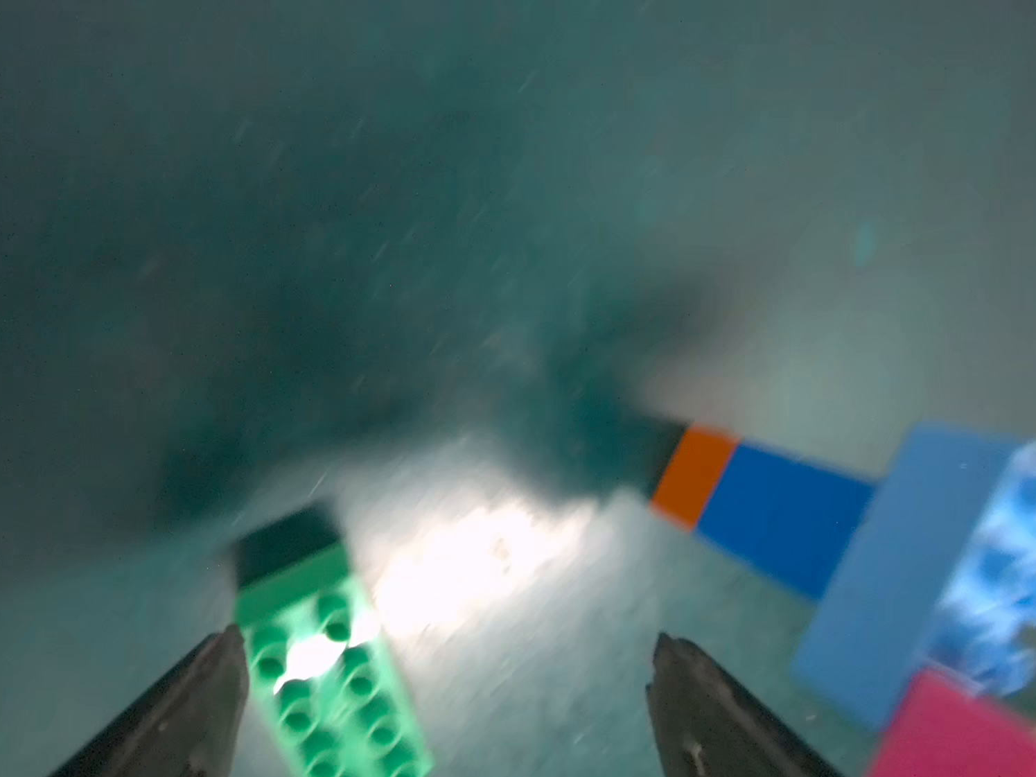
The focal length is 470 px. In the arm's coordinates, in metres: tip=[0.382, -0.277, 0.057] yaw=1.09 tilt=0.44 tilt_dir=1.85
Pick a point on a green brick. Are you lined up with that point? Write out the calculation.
Green brick: pixel (348, 735)
Going straight down, the gripper lands at: (403, 564)
Offset right in the image ≈ -0.020 m
Offset up in the image ≈ -0.032 m
Image right, in the arm's axes = (cos(yaw), sin(yaw)) = (cos(1.09), sin(1.09)) = (0.462, 0.887)
Image up, in the arm's axes = (-sin(yaw), cos(yaw)) = (-0.887, 0.462)
Move = offset right * image right + offset up * image up = -0.020 * (0.462, 0.887) + (-0.032) * (-0.887, 0.462) = (0.019, -0.033) m
Target = tip + move = (0.382, -0.277) + (0.019, -0.033) = (0.401, -0.310) m
Distance to move = sqrt(0.019^2 + (-0.033)^2) = 0.038 m
Lined up (within 0.02 m)? 0.038 >= 0.02, so no
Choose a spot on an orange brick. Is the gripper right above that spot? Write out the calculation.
Orange brick: pixel (694, 472)
Going straight down, the gripper lands at: (403, 564)
Offset right in the image ≈ 0.093 m
Offset up in the image ≈ 0.020 m
Image right, in the arm's axes = (cos(yaw), sin(yaw)) = (cos(1.09), sin(1.09)) = (0.462, 0.887)
Image up, in the arm's axes = (-sin(yaw), cos(yaw)) = (-0.887, 0.462)
Move = offset right * image right + offset up * image up = 0.093 * (0.462, 0.887) + 0.020 * (-0.887, 0.462) = (0.025, 0.092) m
Target = tip + move = (0.382, -0.277) + (0.025, 0.092) = (0.407, -0.185) m
Distance to move = sqrt(0.025^2 + 0.092^2) = 0.095 m
Lined up (within 0.02 m)? 0.095 >= 0.02, so no
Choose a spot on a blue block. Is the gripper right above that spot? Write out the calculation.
Blue block: pixel (741, 509)
Going straight down, the gripper lands at: (403, 564)
Offset right in the image ≈ 0.092 m
Offset up in the image ≈ 0.015 m
Image right, in the arm's axes = (cos(yaw), sin(yaw)) = (cos(1.09), sin(1.09)) = (0.462, 0.887)
Image up, in the arm's axes = (-sin(yaw), cos(yaw)) = (-0.887, 0.462)
Move = offset right * image right + offset up * image up = 0.092 * (0.462, 0.887) + 0.015 * (-0.887, 0.462) = (0.029, 0.089) m
Target = tip + move = (0.382, -0.277) + (0.029, 0.089) = (0.411, -0.188) m
Distance to move = sqrt(0.029^2 + 0.089^2) = 0.094 m
Lined up (within 0.02 m)? 0.094 >= 0.02, so no
